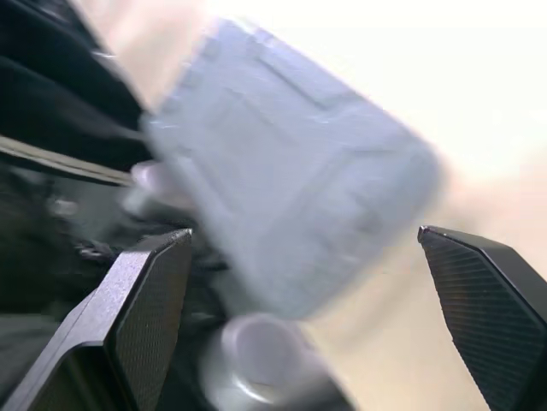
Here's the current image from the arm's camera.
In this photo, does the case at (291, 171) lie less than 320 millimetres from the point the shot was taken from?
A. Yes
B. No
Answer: A. Yes
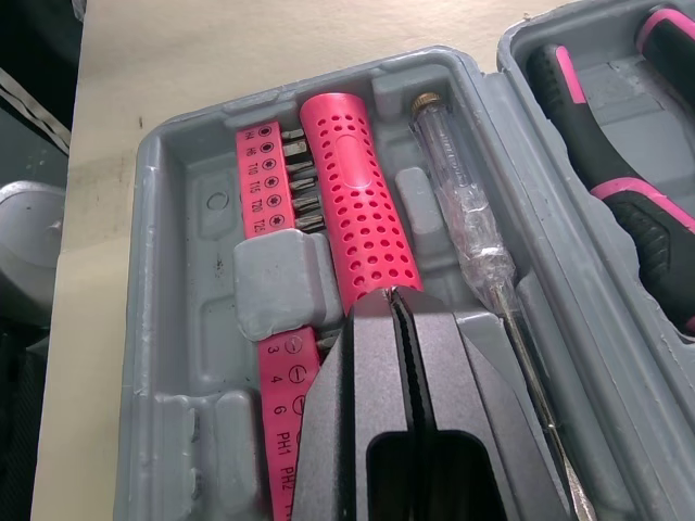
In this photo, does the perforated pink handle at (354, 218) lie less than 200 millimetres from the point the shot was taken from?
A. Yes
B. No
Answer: A. Yes
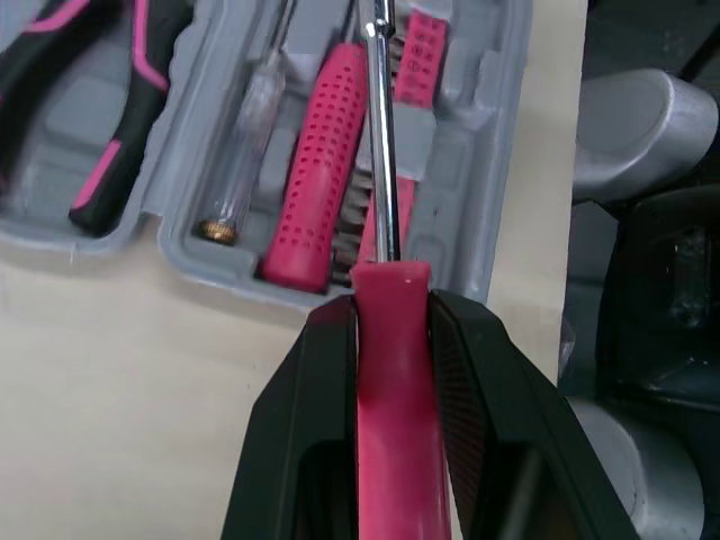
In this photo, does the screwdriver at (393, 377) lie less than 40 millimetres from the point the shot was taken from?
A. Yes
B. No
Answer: B. No
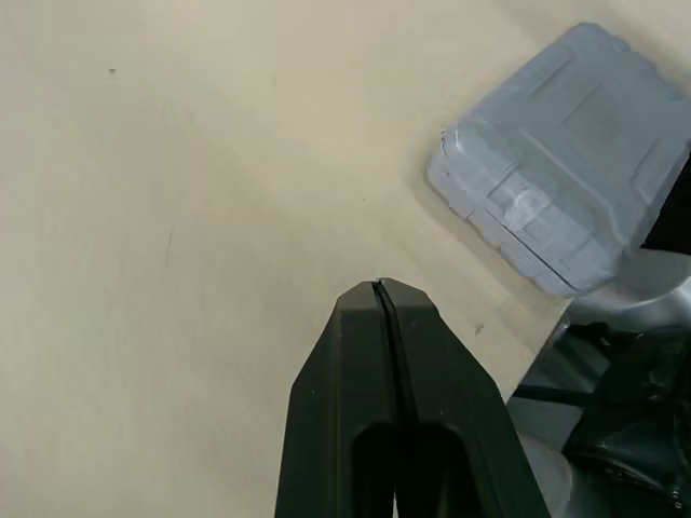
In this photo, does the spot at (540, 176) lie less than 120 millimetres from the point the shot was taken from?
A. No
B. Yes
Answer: A. No
